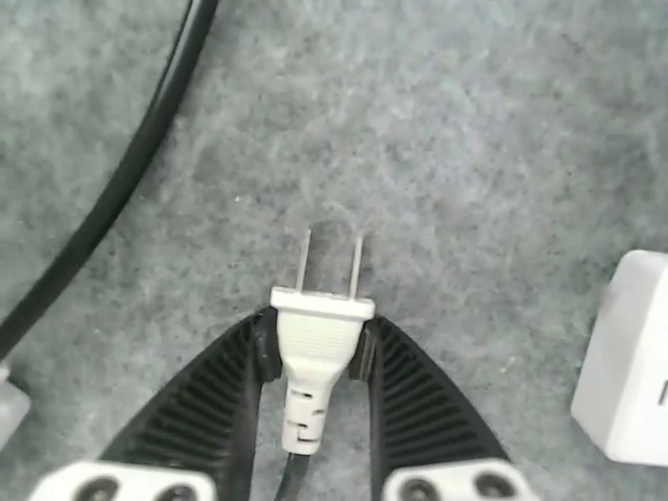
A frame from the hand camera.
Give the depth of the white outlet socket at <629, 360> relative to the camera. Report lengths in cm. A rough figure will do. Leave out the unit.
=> 11
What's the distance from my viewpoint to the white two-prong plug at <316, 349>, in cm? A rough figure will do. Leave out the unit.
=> 11
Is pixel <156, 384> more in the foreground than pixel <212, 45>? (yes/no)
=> no
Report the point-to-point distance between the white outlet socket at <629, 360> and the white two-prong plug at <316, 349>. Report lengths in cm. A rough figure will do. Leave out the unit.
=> 7
